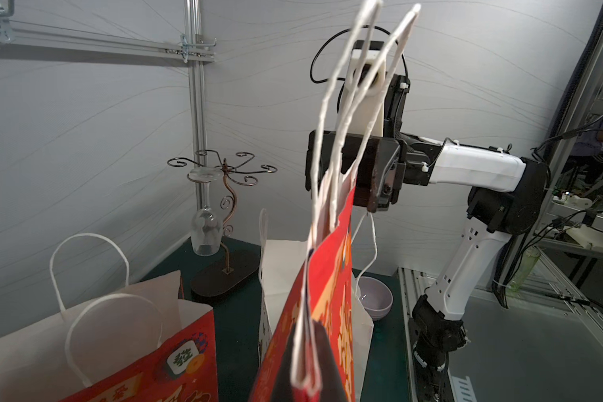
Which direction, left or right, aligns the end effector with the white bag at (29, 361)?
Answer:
left
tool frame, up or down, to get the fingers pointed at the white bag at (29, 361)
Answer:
down
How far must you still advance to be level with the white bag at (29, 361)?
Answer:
4.3 in
